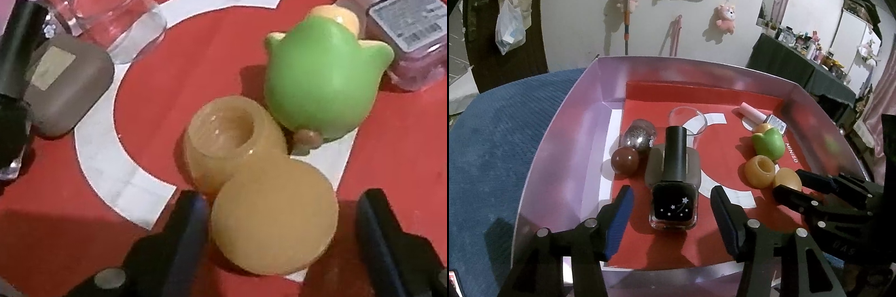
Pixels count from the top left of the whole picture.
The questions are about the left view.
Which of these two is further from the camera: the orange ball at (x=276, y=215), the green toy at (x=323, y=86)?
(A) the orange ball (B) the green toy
B
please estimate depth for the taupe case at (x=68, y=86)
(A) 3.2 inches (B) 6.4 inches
B
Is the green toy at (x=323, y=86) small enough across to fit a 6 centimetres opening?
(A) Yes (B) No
A
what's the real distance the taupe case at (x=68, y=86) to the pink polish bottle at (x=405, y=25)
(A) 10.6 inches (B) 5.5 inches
B
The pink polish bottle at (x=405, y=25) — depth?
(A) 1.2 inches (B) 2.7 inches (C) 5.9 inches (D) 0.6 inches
C
